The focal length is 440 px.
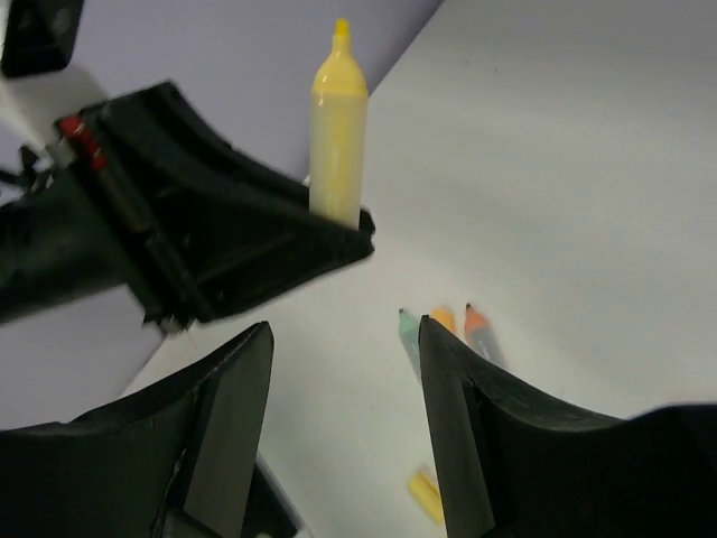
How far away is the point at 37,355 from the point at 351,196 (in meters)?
0.609

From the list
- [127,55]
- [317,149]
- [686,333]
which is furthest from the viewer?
[127,55]

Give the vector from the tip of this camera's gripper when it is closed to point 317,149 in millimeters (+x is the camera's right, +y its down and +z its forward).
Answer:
(-14, -72, 43)

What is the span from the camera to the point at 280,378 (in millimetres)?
535

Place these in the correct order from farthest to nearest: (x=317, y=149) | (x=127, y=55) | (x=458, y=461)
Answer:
(x=127, y=55) > (x=317, y=149) > (x=458, y=461)

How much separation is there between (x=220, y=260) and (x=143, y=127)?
0.063 meters

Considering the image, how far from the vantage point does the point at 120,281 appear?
206 mm

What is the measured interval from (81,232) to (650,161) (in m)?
0.460

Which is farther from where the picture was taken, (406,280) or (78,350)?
(78,350)

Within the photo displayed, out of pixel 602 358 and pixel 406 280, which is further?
pixel 406 280

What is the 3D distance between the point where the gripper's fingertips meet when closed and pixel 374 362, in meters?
0.336

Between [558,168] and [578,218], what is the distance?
0.066 meters

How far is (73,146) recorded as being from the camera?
166mm

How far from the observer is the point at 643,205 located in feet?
1.307

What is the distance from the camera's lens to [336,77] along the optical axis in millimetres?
175

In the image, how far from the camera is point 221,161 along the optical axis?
20.3 cm

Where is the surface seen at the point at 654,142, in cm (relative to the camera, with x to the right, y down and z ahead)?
(28.1, -12.3, 41.8)

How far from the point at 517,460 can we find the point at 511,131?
0.515m

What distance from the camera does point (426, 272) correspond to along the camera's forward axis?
49.0cm

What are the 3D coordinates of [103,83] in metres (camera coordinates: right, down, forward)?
(-0.295, -0.216, 0.502)

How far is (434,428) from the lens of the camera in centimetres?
12.3

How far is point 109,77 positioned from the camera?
0.503 meters

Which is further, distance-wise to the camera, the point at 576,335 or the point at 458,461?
the point at 576,335

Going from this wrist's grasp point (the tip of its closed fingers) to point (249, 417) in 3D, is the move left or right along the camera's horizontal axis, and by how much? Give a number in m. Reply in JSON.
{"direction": "left", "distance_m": 0.025}

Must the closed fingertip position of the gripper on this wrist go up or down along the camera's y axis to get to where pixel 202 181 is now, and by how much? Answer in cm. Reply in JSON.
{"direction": "up", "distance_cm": 5.7}

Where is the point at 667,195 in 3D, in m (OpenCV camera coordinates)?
(0.274, -0.068, 0.391)

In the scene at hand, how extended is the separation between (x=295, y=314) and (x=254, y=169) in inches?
14.79
